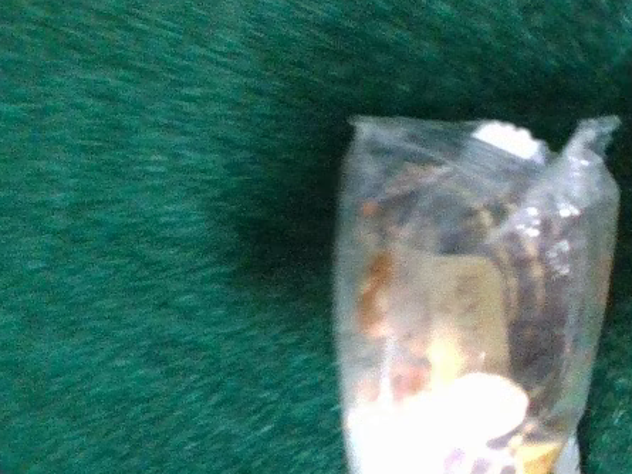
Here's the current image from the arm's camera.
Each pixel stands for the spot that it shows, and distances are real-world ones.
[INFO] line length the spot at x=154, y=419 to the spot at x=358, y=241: 2.8 inches
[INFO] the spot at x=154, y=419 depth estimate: 7.3 inches
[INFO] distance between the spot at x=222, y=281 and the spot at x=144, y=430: 1.6 inches
